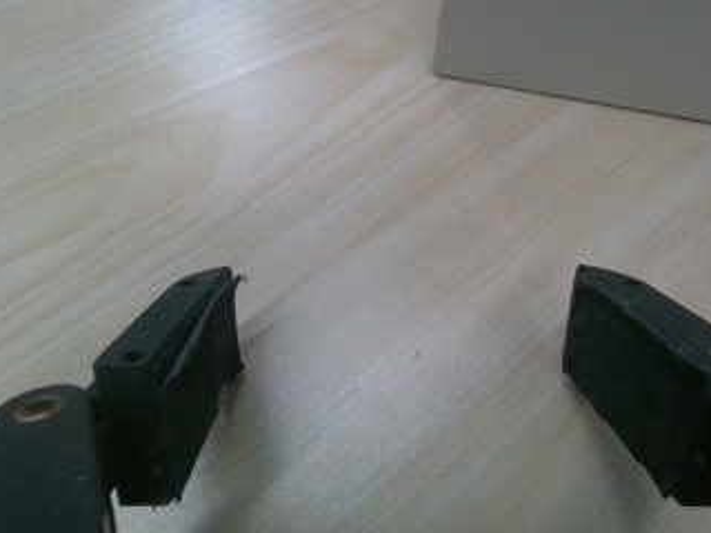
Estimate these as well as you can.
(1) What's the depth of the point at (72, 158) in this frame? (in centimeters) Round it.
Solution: 14 centimeters.
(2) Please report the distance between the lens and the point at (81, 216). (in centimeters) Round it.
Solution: 13 centimeters.
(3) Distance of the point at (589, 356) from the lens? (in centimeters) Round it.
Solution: 8 centimeters.
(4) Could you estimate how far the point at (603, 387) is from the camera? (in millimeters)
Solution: 80 millimeters.
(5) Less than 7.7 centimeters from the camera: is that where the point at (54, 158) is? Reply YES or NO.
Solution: NO.
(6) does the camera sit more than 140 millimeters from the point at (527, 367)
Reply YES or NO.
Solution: NO.
